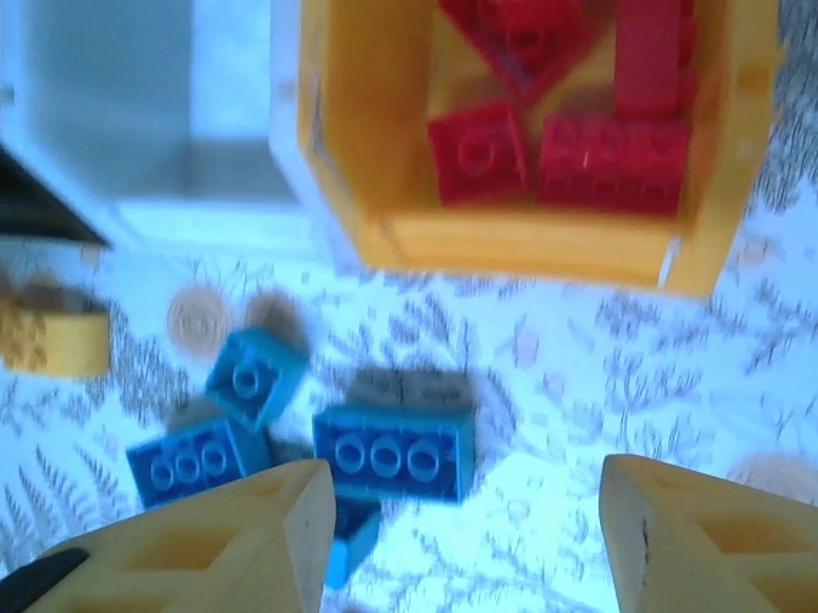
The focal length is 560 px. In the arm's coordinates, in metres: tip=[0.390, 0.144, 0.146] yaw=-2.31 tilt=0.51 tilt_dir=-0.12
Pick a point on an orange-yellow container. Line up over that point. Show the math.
Orange-yellow container: pixel (527, 250)
Where the gripper would land: (567, 350)
Offset right in the picture: about -0.007 m
Offset up in the picture: about 0.039 m
Picture right, in the arm's axes = (cos(yaw), sin(yaw)) = (cos(-2.31), sin(-2.31)) = (-0.674, -0.739)
Picture up, in the arm's axes = (-sin(yaw), cos(yaw)) = (0.739, -0.674)
Move = offset right * picture right + offset up * picture up = -0.007 * (-0.674, -0.739) + 0.039 * (0.739, -0.674) = (0.034, -0.021) m
New position = tip + move = (0.390, 0.144) + (0.034, -0.021) = (0.424, 0.123) m
Length of the move = sqrt(0.034^2 + (-0.021)^2) = 0.040 m
Already lined up (within 0.02 m)? 0.040 >= 0.02, so no
